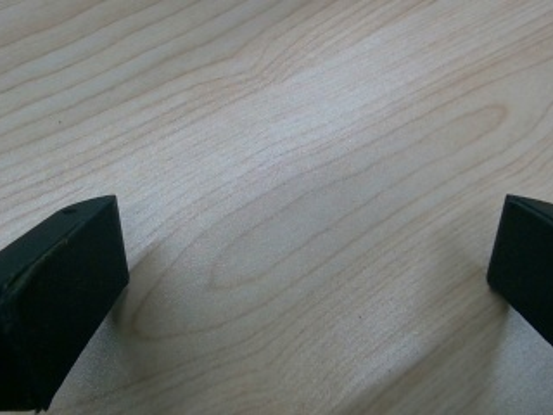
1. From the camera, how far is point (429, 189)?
4.6 inches
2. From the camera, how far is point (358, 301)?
4.0 inches
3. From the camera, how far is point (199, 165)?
4.7 inches
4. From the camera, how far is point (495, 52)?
5.6 inches
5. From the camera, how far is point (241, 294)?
4.0 inches
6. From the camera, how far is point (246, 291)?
4.0 inches
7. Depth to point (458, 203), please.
4.5 inches
